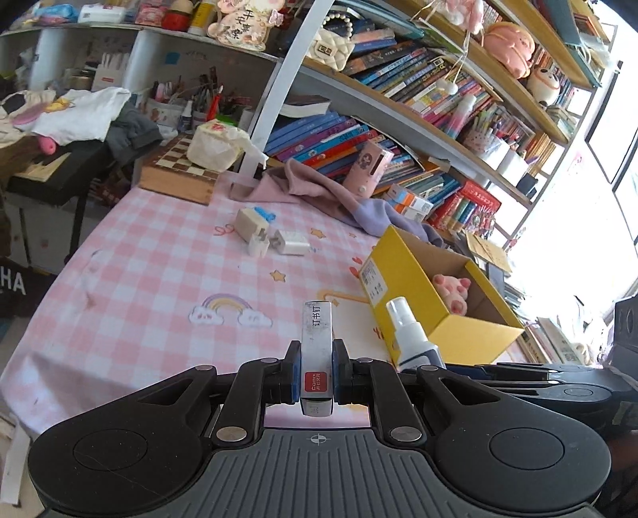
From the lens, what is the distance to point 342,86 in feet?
2.34

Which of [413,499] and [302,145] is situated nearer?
[413,499]

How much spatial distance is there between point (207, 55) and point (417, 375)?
1046 mm

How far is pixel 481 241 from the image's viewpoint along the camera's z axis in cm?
86.8

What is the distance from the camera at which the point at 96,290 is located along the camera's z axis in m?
0.28

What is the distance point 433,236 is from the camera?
2.789 ft

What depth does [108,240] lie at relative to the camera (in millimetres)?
343

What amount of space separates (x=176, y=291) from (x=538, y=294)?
65.53 inches

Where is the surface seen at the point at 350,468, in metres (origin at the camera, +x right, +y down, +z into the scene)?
(0.006, 0.038, 0.050)

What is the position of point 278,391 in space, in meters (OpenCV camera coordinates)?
(-0.014, 0.039, 0.094)

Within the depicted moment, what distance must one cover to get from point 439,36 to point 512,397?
812mm

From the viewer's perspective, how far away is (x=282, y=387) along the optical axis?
0.308 feet

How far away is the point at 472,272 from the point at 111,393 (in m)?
0.66

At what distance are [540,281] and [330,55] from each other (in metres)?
1.60

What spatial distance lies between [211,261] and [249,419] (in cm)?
38.3

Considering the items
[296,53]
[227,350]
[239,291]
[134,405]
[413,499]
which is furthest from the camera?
[296,53]

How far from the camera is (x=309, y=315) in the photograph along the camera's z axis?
0.465ft

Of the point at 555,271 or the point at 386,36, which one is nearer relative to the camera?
the point at 386,36

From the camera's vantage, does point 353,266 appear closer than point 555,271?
Yes

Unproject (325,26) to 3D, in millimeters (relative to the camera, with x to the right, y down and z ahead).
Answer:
(12, -613, 542)

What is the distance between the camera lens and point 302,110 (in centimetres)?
67.3

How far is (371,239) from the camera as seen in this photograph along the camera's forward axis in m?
0.74

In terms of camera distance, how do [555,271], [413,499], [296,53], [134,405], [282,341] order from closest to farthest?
1. [413,499]
2. [134,405]
3. [282,341]
4. [296,53]
5. [555,271]
